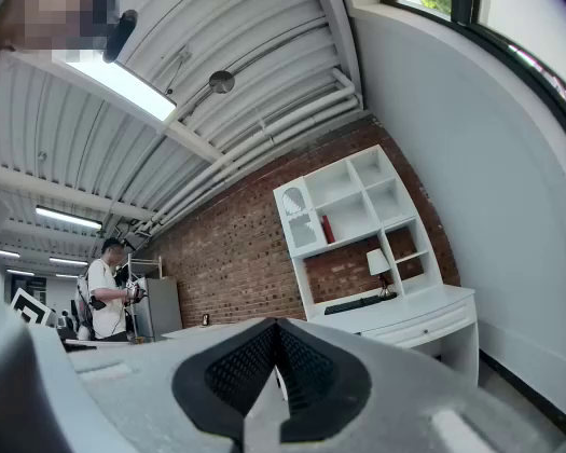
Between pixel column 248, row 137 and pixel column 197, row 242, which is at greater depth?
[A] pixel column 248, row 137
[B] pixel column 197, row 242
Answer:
B
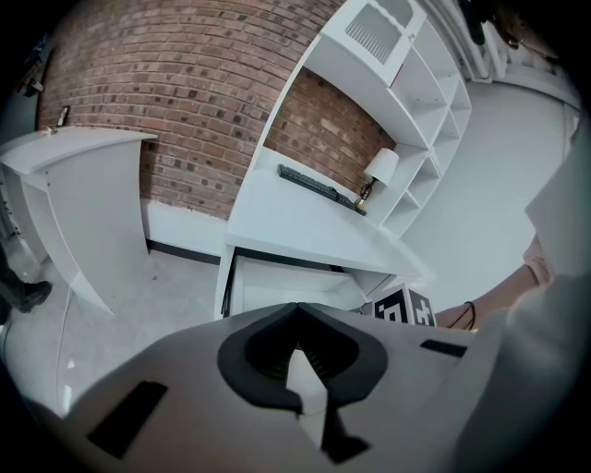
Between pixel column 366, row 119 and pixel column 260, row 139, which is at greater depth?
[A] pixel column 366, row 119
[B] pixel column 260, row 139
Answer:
A
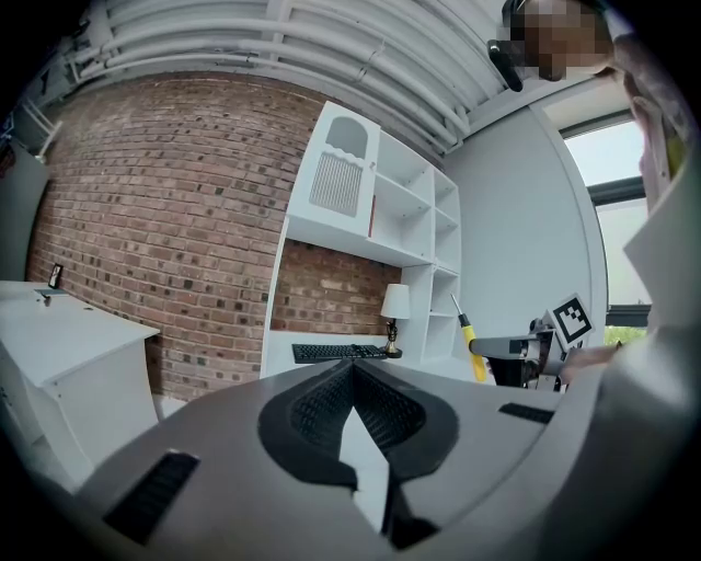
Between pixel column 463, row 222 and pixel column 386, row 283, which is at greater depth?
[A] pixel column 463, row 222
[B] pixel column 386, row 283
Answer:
A
